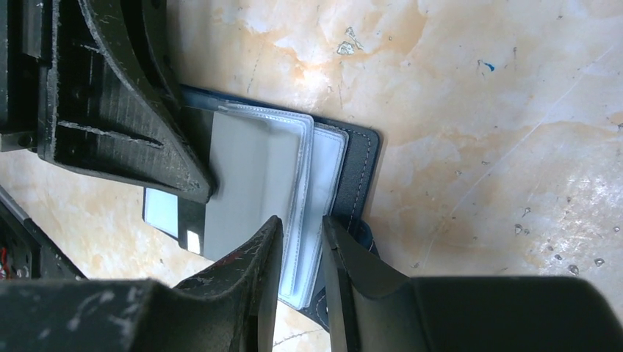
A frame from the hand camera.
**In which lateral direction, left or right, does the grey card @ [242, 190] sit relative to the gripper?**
Going by the photo, left.

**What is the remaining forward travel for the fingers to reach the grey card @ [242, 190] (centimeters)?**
2.4cm ahead.

